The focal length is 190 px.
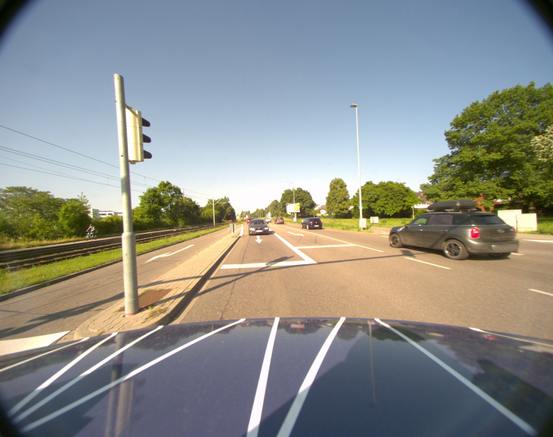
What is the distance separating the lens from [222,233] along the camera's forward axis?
76.7ft

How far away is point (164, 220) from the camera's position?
149 feet

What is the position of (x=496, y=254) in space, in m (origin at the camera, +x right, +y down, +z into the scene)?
(5.76, 0.90, 5.11)

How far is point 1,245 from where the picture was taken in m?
16.6

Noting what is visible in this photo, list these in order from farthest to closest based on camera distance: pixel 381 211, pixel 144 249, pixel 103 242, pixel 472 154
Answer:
pixel 381 211
pixel 472 154
pixel 103 242
pixel 144 249

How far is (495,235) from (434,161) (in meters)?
44.6

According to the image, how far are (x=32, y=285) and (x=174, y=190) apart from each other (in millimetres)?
46884

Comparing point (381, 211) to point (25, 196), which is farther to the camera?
point (25, 196)

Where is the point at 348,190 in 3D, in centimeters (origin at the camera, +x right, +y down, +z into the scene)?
(2615, -1121, 7125)

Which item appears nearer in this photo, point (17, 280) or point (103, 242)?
point (17, 280)

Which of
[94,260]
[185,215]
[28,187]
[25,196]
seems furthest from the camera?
[28,187]

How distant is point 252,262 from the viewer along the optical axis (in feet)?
24.1

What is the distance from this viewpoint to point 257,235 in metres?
18.0

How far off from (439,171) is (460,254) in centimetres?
4331

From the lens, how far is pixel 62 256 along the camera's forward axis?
1229cm

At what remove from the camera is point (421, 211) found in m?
51.2

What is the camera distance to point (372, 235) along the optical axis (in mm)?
15886

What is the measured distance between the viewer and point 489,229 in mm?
5413

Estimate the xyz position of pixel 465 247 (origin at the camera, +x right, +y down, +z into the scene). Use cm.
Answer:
(568, 82, 587)

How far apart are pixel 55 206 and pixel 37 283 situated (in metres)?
85.3

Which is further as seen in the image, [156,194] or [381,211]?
[381,211]

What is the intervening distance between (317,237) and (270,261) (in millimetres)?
7629

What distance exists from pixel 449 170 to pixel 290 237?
40.3 meters
